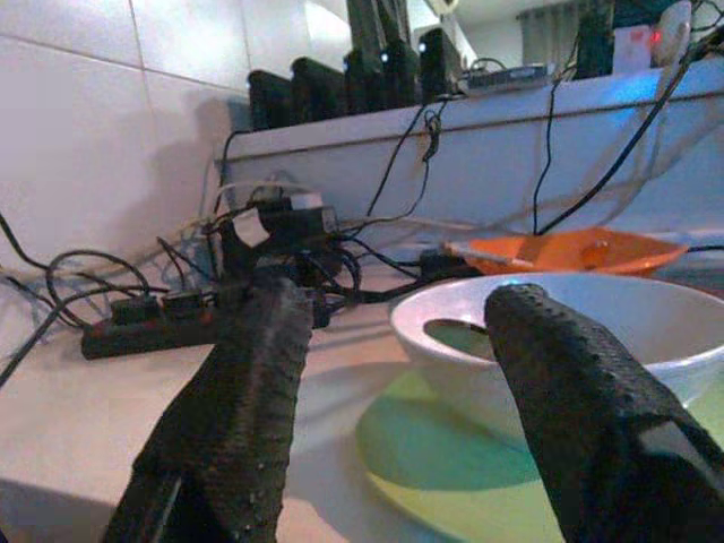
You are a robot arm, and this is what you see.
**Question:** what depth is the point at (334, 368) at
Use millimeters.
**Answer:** 360 millimeters

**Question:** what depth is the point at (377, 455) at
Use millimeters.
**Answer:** 213 millimeters

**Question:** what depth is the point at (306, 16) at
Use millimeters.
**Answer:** 1084 millimeters

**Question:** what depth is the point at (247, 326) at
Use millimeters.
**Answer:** 81 millimeters

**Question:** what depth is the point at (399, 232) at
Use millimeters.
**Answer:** 688 millimeters

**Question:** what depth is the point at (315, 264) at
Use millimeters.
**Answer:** 544 millimeters

